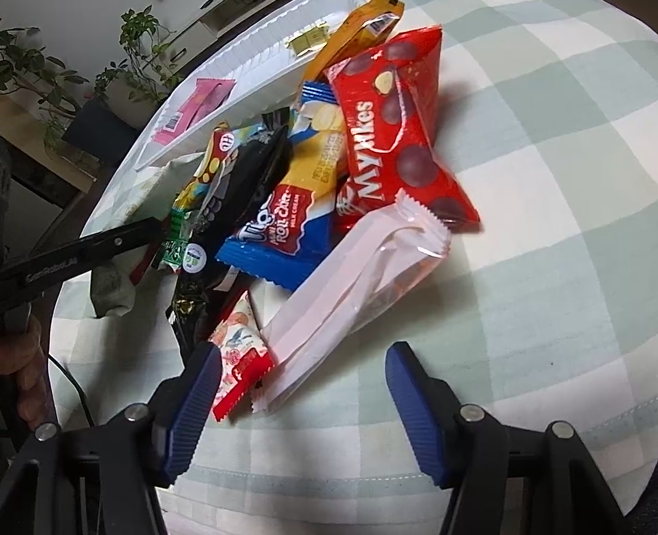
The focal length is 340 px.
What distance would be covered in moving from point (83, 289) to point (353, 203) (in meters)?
0.35

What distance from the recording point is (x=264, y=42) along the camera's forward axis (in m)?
0.34

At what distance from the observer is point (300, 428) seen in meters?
0.13

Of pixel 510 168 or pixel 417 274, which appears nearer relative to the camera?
pixel 417 274

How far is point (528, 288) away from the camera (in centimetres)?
11.3

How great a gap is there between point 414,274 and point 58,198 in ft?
11.28

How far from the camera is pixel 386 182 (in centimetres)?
13.1

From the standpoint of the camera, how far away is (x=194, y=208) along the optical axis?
0.21 metres

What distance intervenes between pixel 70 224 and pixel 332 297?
3.09 m

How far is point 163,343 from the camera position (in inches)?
7.98

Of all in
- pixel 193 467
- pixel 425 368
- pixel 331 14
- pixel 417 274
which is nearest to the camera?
pixel 417 274

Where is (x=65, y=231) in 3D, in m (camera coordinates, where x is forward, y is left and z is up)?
(2.226, 2.281, 0.315)

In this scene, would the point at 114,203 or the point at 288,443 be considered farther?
the point at 114,203

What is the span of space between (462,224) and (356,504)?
0.12 m

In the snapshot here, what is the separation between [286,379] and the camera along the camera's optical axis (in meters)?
0.13

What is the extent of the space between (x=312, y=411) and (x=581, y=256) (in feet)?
0.42

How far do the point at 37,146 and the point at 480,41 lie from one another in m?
3.10

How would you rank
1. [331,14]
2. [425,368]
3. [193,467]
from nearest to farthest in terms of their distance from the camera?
[425,368] < [193,467] < [331,14]

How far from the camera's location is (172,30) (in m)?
1.49

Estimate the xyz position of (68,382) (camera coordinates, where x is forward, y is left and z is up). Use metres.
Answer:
(0.242, 0.258, -0.118)

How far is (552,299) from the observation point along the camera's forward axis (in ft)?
0.35

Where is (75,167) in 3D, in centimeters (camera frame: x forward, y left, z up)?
(213.5, 213.7, 85.7)

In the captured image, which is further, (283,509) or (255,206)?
(255,206)
